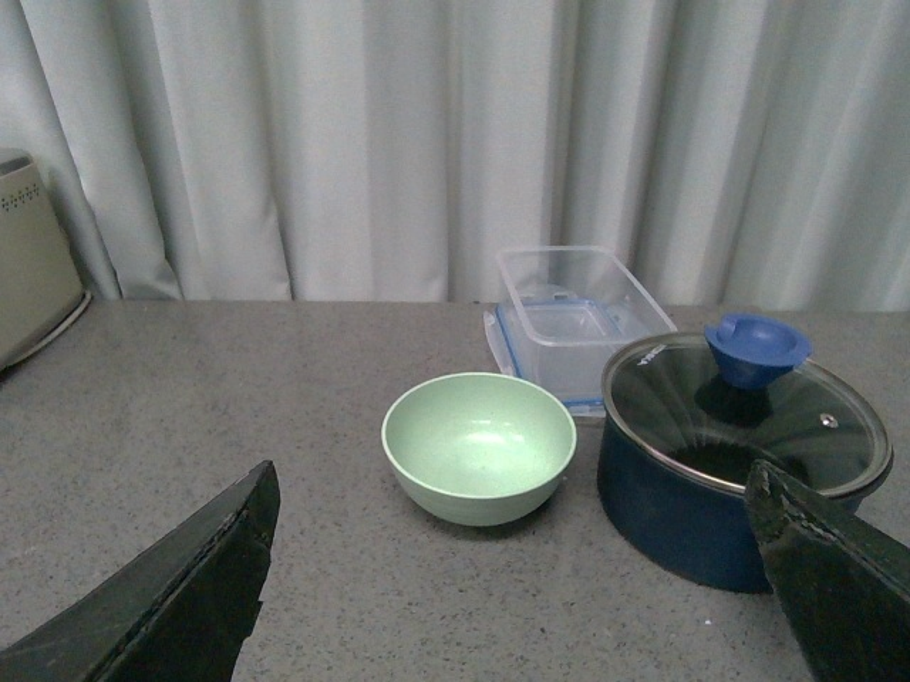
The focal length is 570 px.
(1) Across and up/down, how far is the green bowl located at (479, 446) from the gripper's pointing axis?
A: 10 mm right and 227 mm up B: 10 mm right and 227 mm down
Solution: B
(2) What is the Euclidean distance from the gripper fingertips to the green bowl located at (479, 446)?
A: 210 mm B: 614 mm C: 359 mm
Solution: C
